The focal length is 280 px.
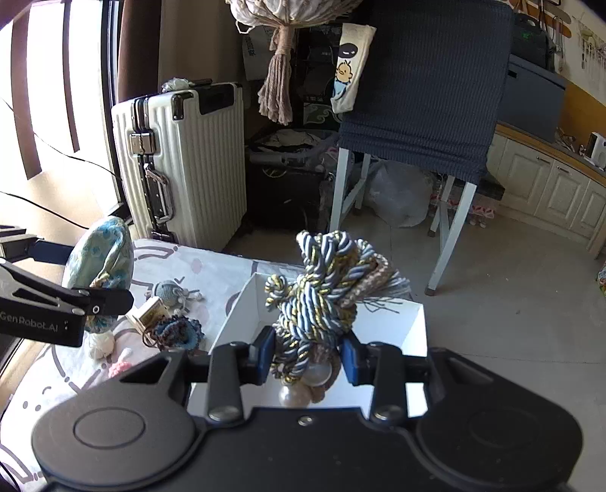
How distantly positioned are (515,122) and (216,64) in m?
1.370

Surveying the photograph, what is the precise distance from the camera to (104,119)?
0.552 meters

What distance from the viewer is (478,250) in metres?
1.032

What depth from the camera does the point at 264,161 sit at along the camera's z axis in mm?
898

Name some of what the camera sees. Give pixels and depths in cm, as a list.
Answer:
- pouch (102,254): 16.5 cm
- small cream box (150,314): 40.1 cm
- white suitcase (182,159): 53.7 cm
- white open box (411,322): 42.0 cm

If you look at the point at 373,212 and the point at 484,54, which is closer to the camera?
the point at 484,54

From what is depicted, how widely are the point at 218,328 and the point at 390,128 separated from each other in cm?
56.0

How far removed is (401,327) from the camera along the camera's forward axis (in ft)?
1.419

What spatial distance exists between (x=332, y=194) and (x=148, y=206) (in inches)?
22.73

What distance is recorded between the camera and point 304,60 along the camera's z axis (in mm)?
1128

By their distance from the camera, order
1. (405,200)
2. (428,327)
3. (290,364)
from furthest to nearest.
(405,200) > (428,327) > (290,364)

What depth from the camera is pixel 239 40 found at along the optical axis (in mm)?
964

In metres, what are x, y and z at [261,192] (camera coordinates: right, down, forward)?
(-0.161, -0.240, 0.939)

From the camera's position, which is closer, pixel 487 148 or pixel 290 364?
pixel 290 364

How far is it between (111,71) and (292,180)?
683 millimetres

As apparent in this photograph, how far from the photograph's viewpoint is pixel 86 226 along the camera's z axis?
53.1 cm

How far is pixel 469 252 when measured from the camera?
1016 mm

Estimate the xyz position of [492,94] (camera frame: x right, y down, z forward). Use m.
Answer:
(0.395, -0.362, 0.429)
